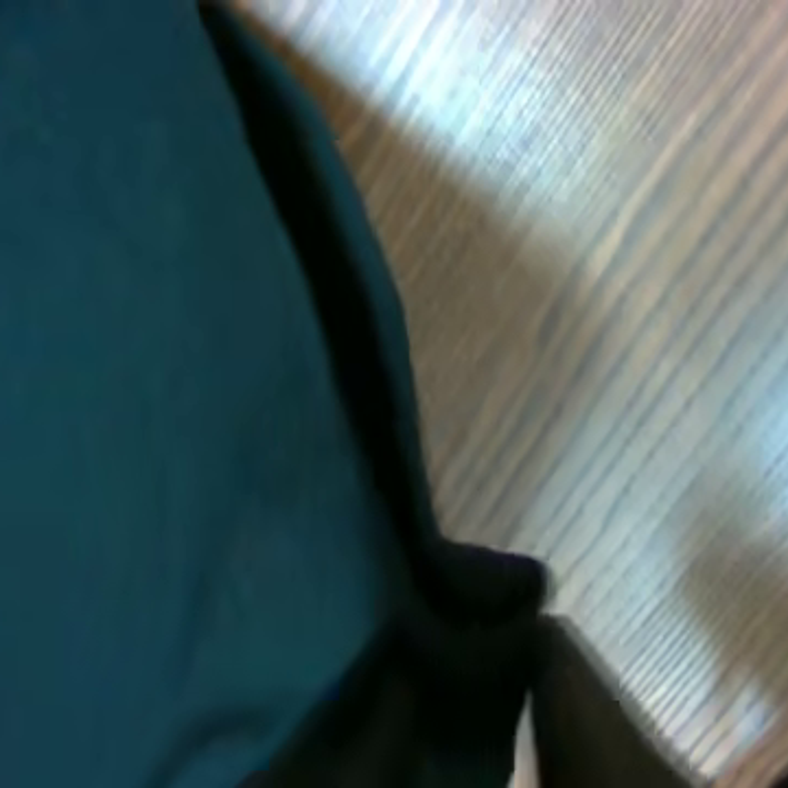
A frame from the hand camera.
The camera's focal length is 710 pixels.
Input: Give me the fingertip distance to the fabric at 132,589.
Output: 242 mm
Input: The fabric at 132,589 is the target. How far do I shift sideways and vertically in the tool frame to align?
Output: left 140 mm, down 122 mm
